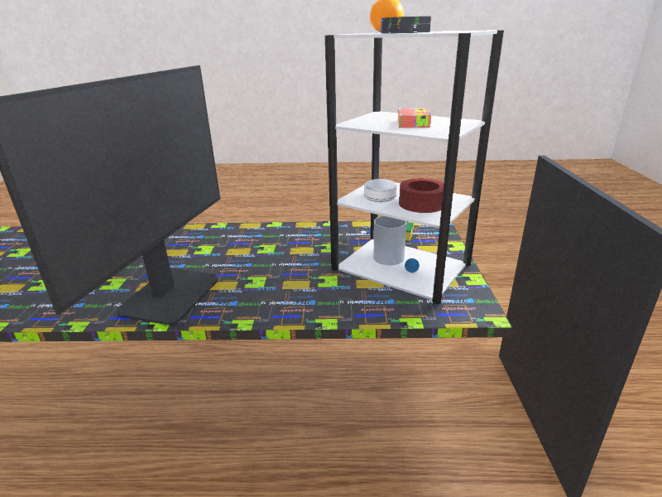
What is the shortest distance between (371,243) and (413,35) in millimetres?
623

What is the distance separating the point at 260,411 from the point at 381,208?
0.910m

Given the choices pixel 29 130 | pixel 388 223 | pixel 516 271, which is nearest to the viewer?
pixel 29 130

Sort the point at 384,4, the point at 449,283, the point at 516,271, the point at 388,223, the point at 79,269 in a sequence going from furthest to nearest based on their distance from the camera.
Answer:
the point at 516,271 → the point at 388,223 → the point at 449,283 → the point at 384,4 → the point at 79,269

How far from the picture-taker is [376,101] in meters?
1.141

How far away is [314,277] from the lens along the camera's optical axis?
114.9 centimetres

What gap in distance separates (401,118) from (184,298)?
0.669 m

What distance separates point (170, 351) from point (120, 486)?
1.988 feet

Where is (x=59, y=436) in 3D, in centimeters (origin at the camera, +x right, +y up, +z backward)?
(-91.9, -63.7, -145.3)

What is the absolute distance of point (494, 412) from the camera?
150.0cm

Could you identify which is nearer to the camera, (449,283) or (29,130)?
(29,130)

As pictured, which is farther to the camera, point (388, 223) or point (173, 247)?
point (173, 247)

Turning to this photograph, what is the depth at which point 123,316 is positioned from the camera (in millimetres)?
1001

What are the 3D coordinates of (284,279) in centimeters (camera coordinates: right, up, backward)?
(-12.4, -8.2, -114.1)

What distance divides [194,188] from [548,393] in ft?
3.987

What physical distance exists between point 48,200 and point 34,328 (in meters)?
0.420

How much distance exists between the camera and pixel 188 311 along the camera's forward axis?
1.016 metres

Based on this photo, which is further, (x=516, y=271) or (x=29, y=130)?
(x=516, y=271)

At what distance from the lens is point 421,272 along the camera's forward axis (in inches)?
44.94

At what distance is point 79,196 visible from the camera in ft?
2.561

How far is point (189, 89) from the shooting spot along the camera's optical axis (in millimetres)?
1067

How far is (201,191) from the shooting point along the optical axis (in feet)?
3.819

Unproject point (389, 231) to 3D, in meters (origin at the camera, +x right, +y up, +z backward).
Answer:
(0.154, 0.045, -1.135)
